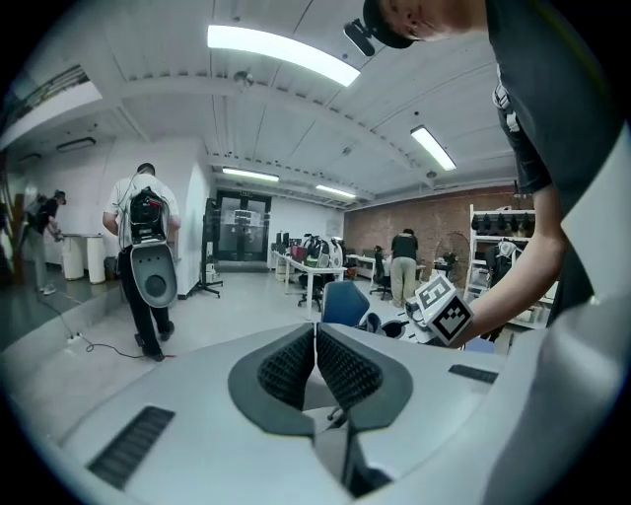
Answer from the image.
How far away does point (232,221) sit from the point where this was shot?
468.5cm.
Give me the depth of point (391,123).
173.0cm.
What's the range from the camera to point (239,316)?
199.3cm.
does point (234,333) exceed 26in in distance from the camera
Yes.
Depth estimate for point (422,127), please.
129.9cm.
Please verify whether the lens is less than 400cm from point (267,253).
No.
